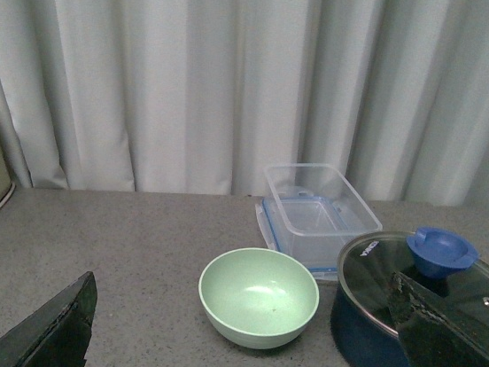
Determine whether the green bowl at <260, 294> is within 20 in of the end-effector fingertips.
yes
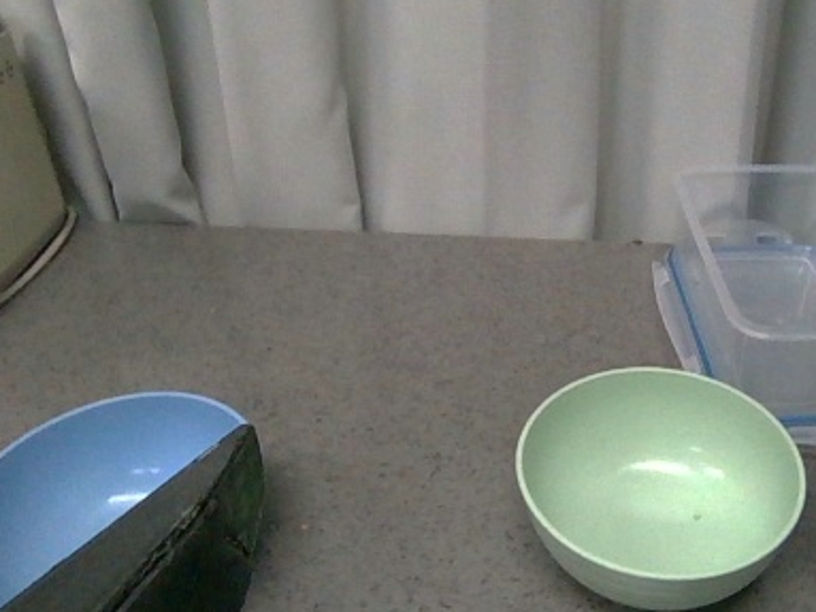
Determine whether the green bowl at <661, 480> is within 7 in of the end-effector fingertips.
no
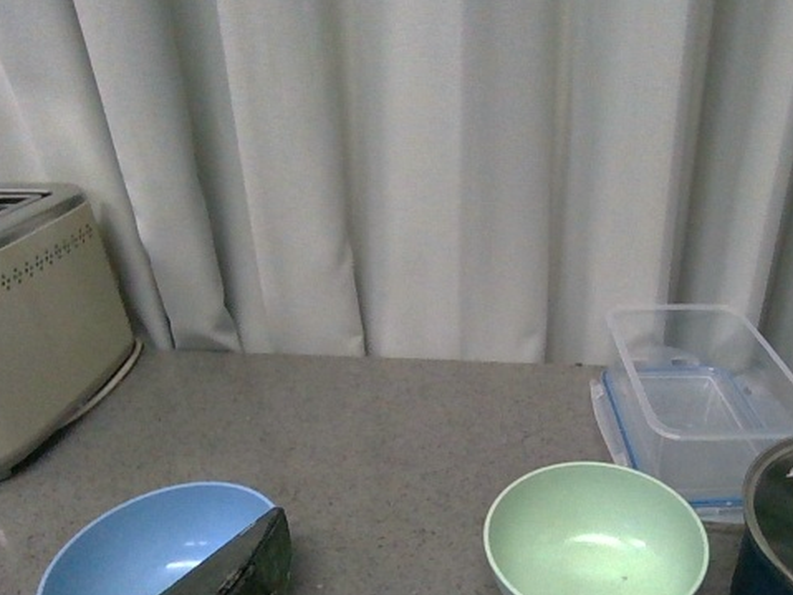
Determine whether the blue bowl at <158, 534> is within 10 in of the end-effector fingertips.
no
